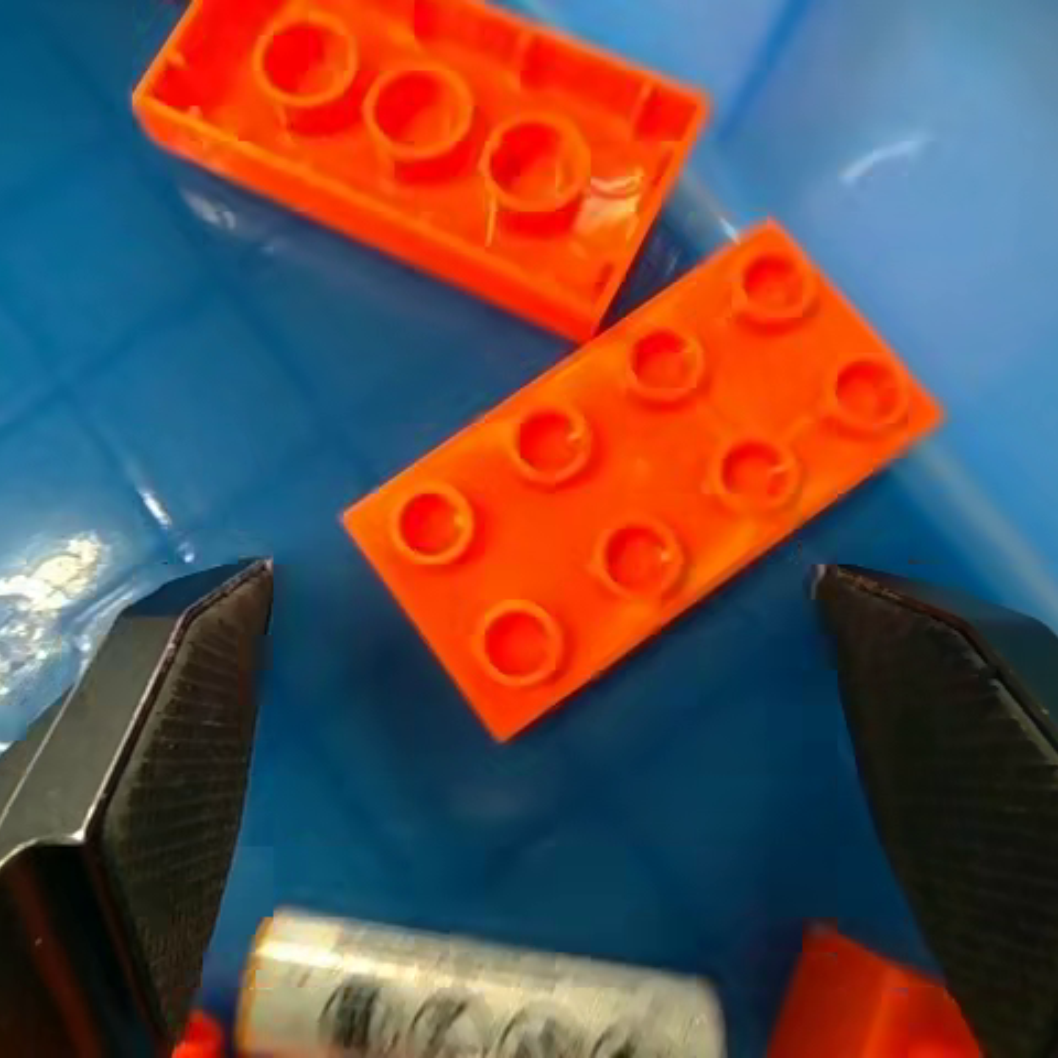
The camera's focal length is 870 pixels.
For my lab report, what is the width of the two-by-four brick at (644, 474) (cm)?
2.9
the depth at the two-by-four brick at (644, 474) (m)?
0.094
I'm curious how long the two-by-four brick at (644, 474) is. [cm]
6.0
